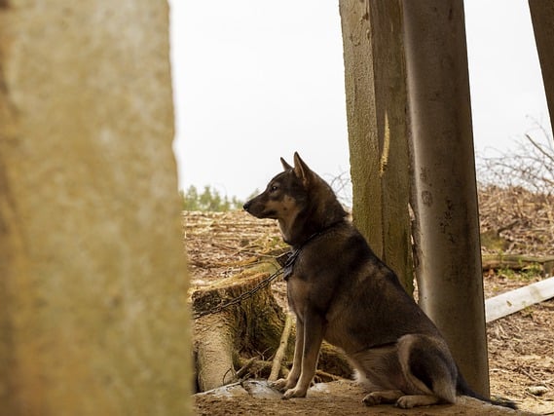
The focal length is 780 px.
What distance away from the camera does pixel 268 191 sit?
5004 millimetres

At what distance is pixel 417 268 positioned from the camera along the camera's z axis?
18.1ft

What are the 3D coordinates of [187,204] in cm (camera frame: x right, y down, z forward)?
(-113, -5, 988)

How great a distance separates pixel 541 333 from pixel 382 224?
11.8 feet

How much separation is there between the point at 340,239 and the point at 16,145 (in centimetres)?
372

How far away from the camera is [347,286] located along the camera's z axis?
4678 millimetres

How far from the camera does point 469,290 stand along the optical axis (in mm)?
5354

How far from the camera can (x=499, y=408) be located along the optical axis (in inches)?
170

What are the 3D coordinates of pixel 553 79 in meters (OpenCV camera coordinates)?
(1.74, -0.81, 4.90)

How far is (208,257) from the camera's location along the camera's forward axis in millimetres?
7948

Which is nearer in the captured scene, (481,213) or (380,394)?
(380,394)

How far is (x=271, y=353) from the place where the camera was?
20.1 feet

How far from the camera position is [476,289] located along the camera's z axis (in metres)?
5.38

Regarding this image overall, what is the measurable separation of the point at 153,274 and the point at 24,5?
1.60 ft

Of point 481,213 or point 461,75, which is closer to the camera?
point 461,75

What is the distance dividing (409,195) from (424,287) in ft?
2.17

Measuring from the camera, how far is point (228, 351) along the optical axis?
577 cm

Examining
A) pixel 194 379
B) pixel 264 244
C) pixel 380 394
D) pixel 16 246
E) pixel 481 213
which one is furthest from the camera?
pixel 481 213

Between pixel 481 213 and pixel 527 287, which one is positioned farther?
pixel 481 213

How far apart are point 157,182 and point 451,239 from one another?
4211 mm

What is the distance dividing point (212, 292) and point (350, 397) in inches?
59.5

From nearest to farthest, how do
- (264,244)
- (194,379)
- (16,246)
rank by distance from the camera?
1. (16,246)
2. (194,379)
3. (264,244)

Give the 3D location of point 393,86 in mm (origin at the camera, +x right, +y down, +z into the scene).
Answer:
(782, -814, 5231)
